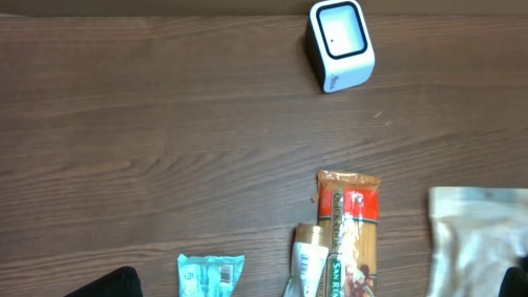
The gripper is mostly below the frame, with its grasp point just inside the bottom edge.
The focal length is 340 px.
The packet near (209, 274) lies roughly 37.7 cm from the fingertips.
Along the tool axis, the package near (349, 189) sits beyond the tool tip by 36.8 cm.
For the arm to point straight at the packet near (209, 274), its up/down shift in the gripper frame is 24.2 cm down.
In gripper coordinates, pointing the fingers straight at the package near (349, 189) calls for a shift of 5.1 cm to the right and 18.1 cm down.
